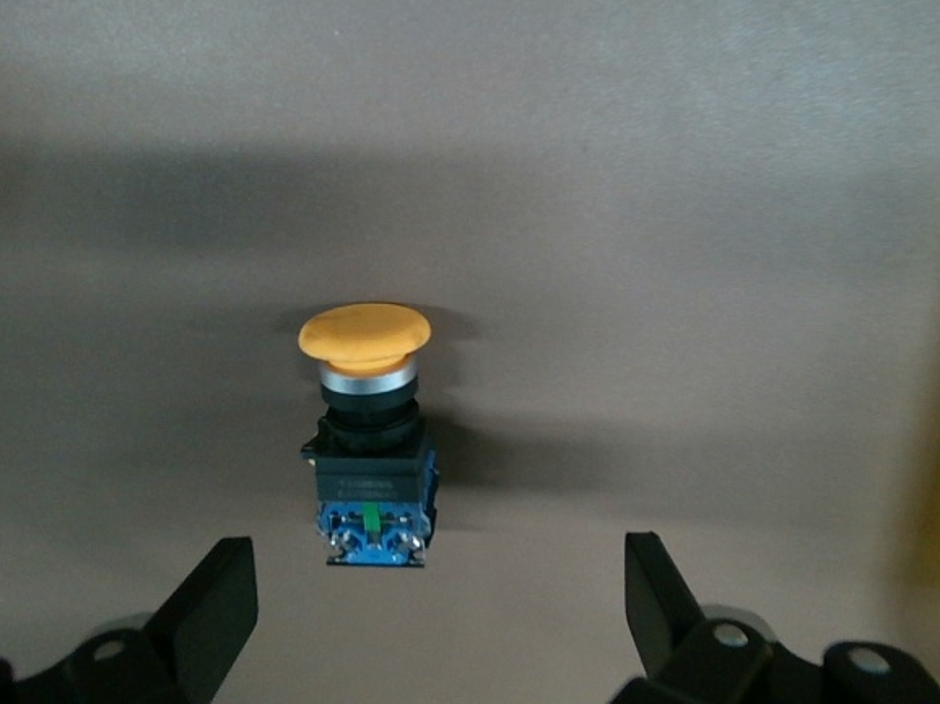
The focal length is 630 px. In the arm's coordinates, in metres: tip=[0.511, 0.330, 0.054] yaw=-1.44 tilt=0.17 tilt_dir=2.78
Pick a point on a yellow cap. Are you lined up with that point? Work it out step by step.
Yellow cap: at (365, 338)
Spot straight below the gripper: (461, 446)
Error right in the picture ~ -0.025 m
Error up in the picture ~ 0.047 m
Picture right, in the arm's axes = (cos(yaw), sin(yaw)) = (cos(-1.44), sin(-1.44)) = (0.130, -0.991)
Picture up, in the arm's axes = (-sin(yaw), cos(yaw)) = (0.991, 0.130)
Move = error right * picture right + error up * picture up = -0.025 * (0.130, -0.991) + 0.047 * (0.991, 0.130) = (0.043, 0.031) m
New position = tip + move = (0.511, 0.330) + (0.043, 0.031) = (0.554, 0.361) m
Length of the move = sqrt(0.043**2 + 0.031**2) = 0.053 m
Lined up (within 0.02 m)? 0.053 >= 0.02, so no
